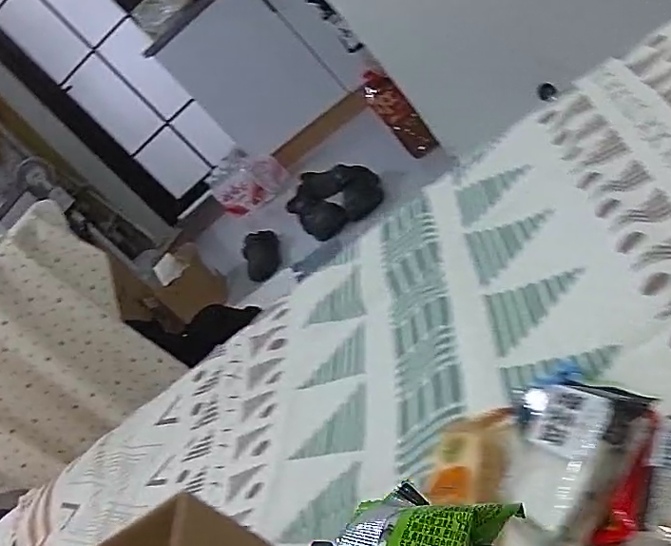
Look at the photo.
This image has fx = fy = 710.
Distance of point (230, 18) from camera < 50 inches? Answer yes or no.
no

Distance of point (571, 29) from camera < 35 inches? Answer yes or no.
no

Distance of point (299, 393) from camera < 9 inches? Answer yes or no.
no

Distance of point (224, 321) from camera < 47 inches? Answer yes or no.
no

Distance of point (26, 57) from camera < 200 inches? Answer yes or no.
yes

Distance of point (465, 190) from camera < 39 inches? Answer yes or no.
yes

